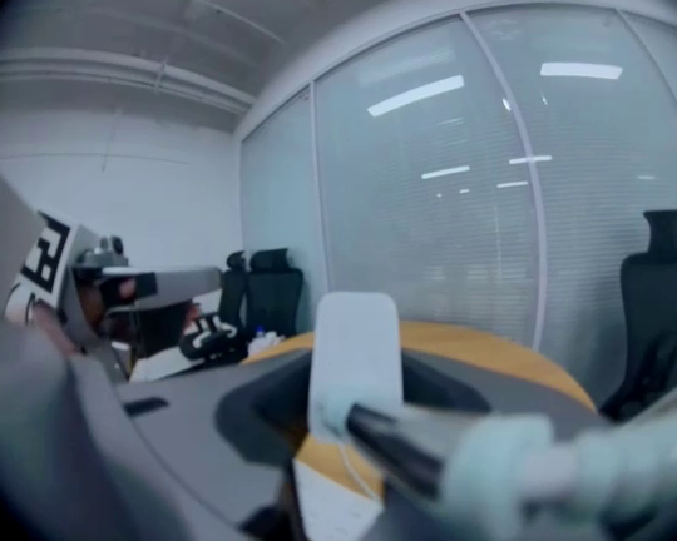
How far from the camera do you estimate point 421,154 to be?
71.3 centimetres

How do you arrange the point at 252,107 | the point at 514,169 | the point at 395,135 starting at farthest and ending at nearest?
the point at 252,107 → the point at 395,135 → the point at 514,169

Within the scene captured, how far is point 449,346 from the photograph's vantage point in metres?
0.579

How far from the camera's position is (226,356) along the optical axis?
58.33 inches

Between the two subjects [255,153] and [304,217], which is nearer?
[304,217]

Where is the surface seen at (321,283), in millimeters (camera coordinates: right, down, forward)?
(-110, 86, 1226)

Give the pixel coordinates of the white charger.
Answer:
[355, 362]

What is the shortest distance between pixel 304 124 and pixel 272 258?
998mm

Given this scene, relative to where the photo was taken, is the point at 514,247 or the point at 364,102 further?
the point at 364,102

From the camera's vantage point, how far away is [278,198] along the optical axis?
1.376m

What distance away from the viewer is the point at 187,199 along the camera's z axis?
5.079 feet

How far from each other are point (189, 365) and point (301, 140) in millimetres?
2263

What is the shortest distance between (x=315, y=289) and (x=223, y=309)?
3.397 feet

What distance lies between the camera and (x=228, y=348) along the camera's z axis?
58.28 inches

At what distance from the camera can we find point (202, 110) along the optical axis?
1.520 meters

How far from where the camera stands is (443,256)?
2.431 ft

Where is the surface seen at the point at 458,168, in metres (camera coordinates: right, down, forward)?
(0.499, -0.425, 0.633)

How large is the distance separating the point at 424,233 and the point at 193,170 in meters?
2.236
